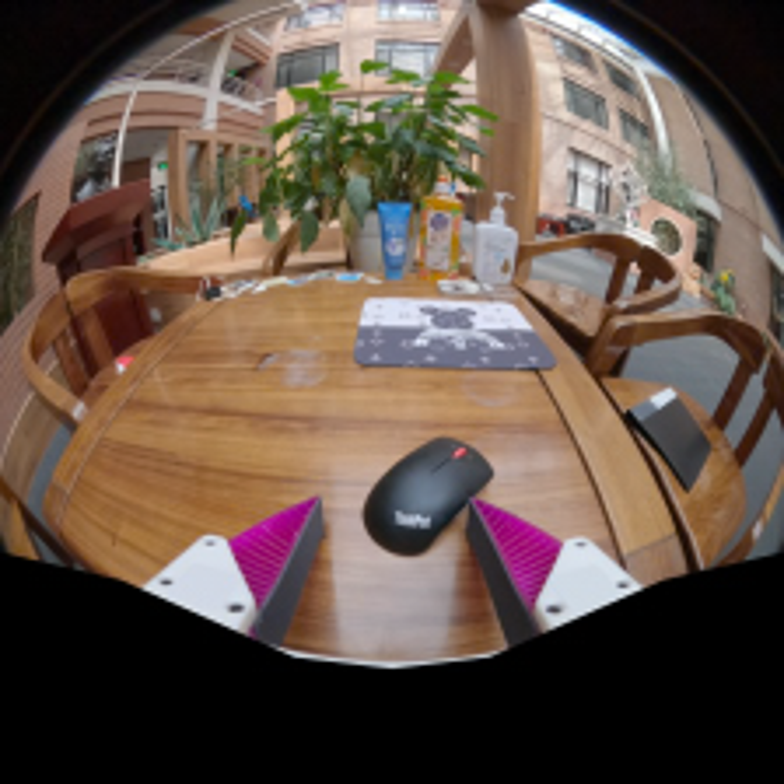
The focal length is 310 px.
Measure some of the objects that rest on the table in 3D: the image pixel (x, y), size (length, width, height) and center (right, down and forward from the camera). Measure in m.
black computer mouse: [414, 502], [0.090, 0.051, 0.028], [0.023, 0.070, 0.196] m

